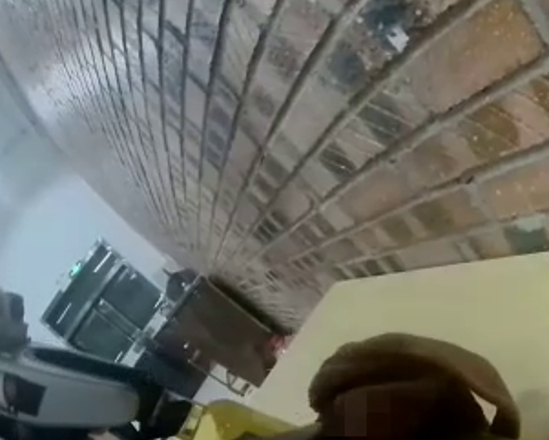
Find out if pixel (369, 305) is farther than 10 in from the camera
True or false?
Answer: True.
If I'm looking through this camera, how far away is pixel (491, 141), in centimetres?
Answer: 18.1 cm.
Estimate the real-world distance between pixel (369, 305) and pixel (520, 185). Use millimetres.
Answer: 298 mm.
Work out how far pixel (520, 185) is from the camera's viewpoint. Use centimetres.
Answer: 17.8 cm.
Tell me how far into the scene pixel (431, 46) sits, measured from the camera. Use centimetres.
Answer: 17.7 cm.
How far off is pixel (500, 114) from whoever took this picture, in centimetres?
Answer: 16.3 cm.
